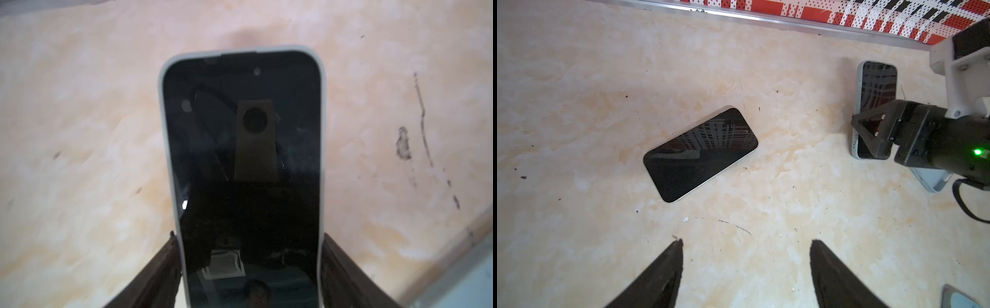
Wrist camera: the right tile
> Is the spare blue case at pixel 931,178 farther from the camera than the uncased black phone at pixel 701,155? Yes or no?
yes
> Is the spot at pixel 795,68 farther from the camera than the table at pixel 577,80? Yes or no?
yes
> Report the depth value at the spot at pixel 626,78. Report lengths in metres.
I'd say 0.251 metres.
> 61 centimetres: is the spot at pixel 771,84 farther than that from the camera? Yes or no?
no
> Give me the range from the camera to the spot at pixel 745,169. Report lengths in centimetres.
It's 25.2 centimetres away.
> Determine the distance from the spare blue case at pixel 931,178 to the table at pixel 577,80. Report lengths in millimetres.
Close to 590 millimetres.
